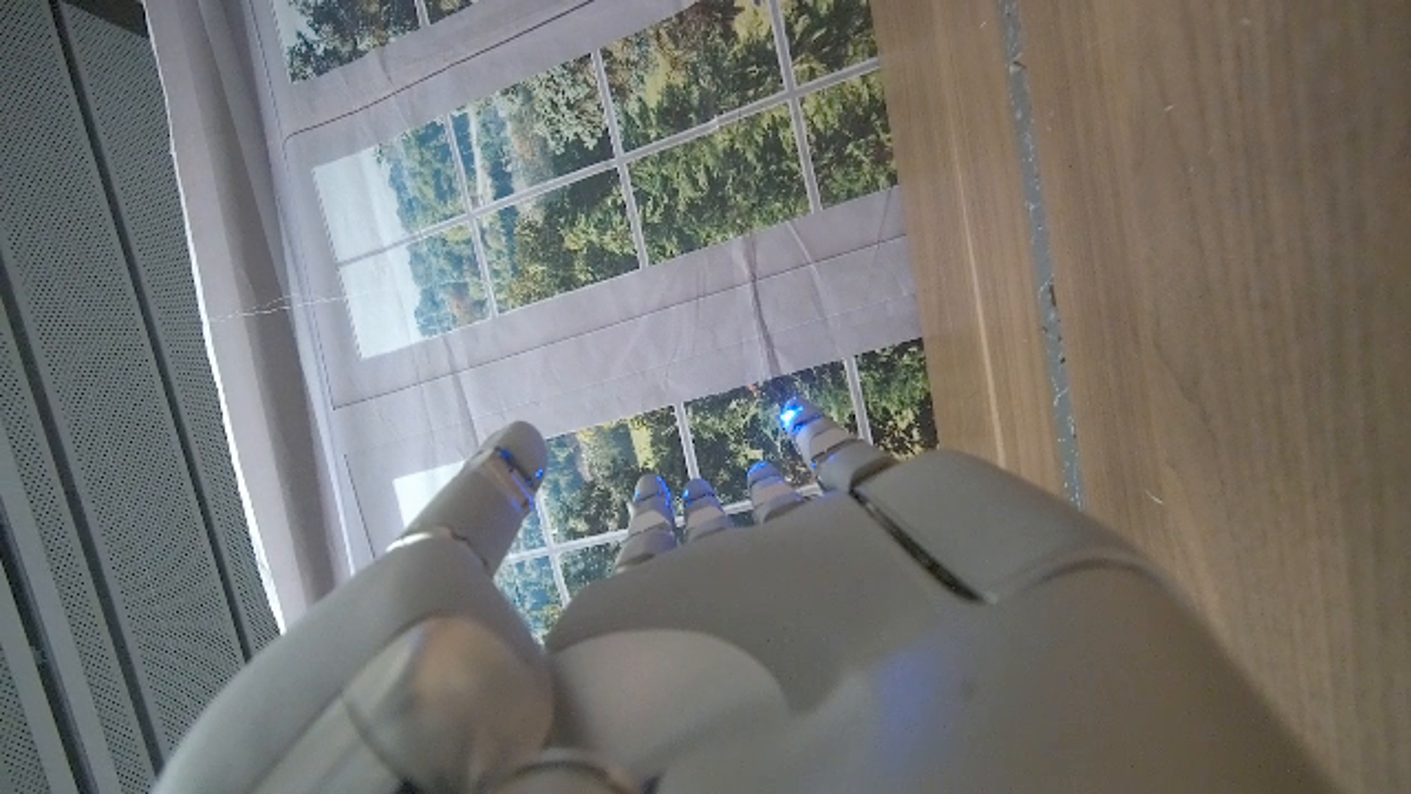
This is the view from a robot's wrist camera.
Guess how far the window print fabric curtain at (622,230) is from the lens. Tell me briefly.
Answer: Its depth is about 56.6 cm.
